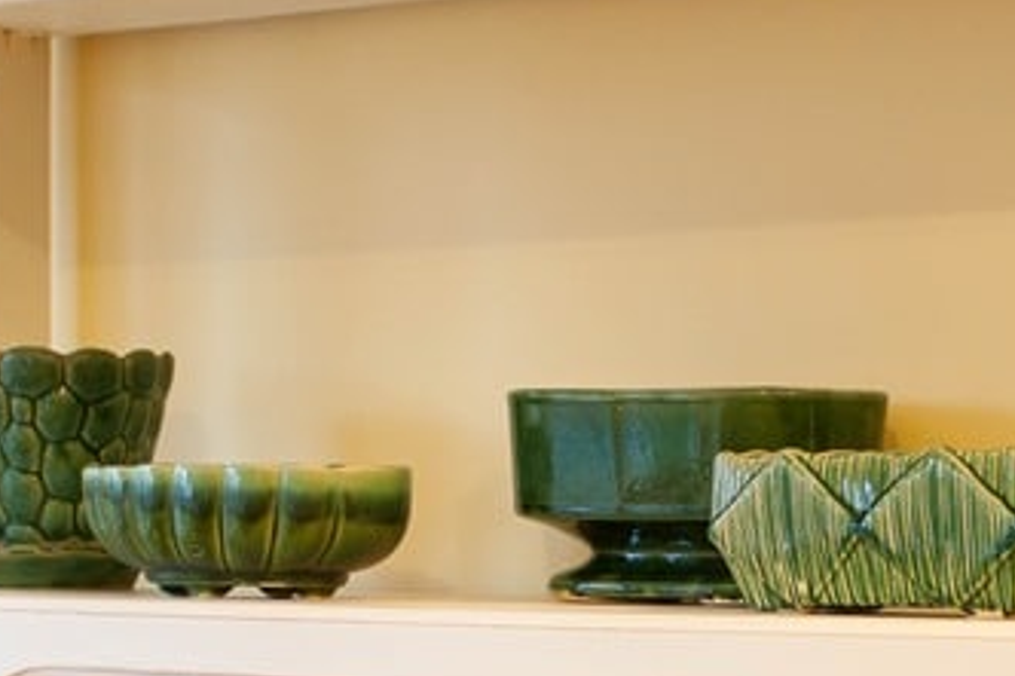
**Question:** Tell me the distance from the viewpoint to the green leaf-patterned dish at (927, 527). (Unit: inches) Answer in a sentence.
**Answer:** From the viewpoint of this photo, the green leaf-patterned dish at (927, 527) is 83.4 in away.

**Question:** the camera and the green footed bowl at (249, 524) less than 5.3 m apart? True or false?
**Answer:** True.

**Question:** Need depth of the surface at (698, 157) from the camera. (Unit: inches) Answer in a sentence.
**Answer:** The camera sees the surface at (698, 157) at a depth of 97.7 in.

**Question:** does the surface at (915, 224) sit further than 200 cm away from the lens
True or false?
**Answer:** True.

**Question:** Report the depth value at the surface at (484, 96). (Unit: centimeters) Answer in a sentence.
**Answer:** Seen from the camera, the surface at (484, 96) lies at a depth of 257.5 cm.

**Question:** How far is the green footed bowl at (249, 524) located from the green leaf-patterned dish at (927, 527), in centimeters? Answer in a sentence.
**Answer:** The 3D distance between the green footed bowl at (249, 524) and the green leaf-patterned dish at (927, 527) comes to 40.5 cm.

